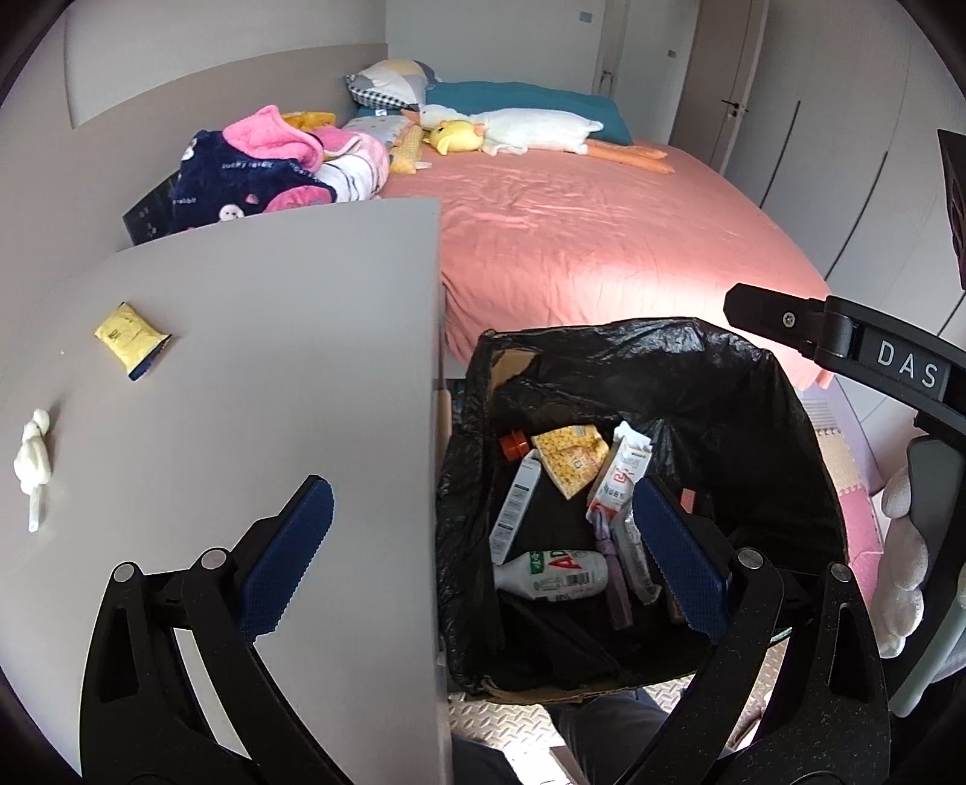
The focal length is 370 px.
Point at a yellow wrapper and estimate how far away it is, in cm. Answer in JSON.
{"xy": [575, 451], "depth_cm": 47.6}
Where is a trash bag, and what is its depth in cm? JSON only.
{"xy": [726, 421], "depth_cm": 40.8}
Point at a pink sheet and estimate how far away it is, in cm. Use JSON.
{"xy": [548, 238], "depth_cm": 85.1}
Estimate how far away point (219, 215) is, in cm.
40.2
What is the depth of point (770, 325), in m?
0.105
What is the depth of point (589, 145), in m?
1.319
